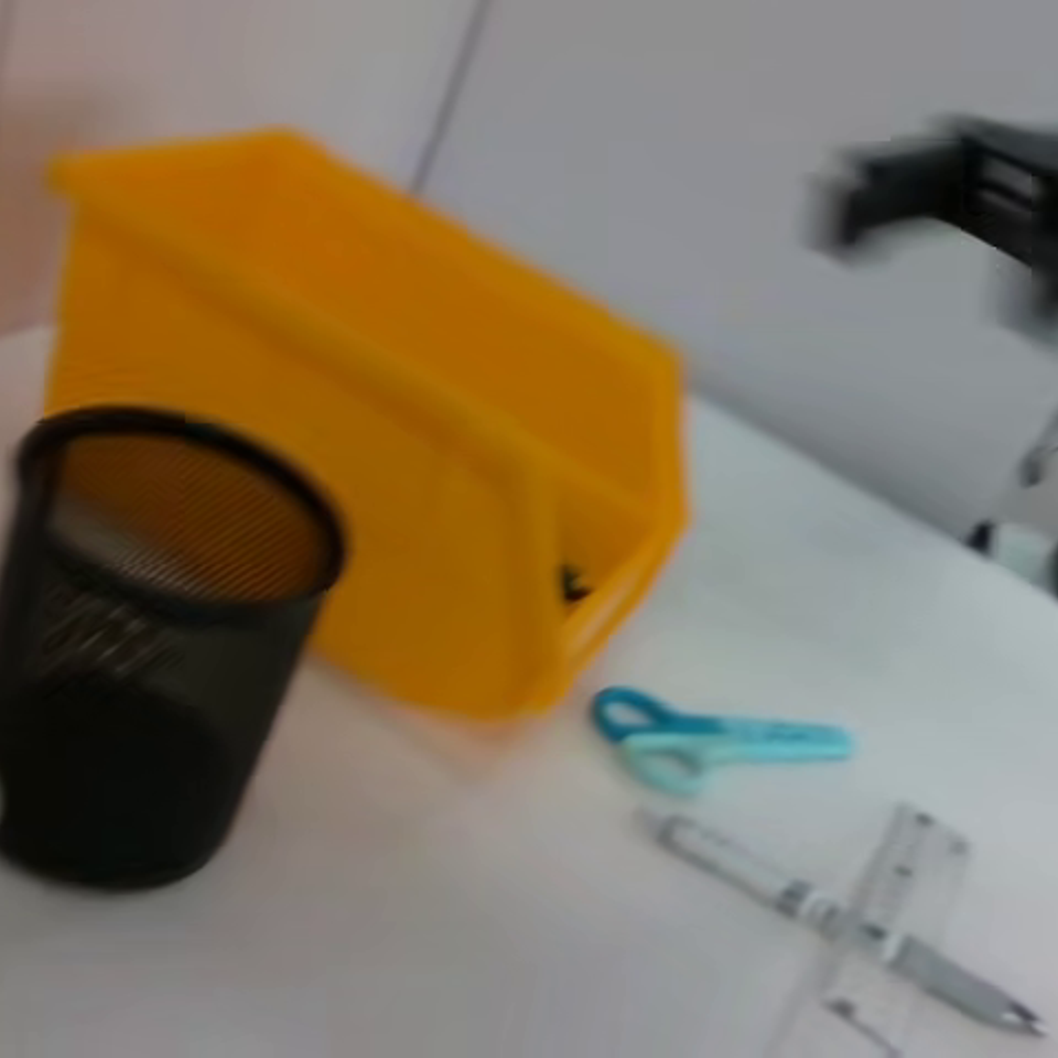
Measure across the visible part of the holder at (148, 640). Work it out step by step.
True size ≈ 12.3 cm
Edge pixels: (101, 888), (197, 424)
Apparent size = √((197 - 101)² + (888 - 424)²) = 474 px
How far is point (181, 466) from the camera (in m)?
0.36
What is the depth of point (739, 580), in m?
0.63
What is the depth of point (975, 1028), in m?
0.44
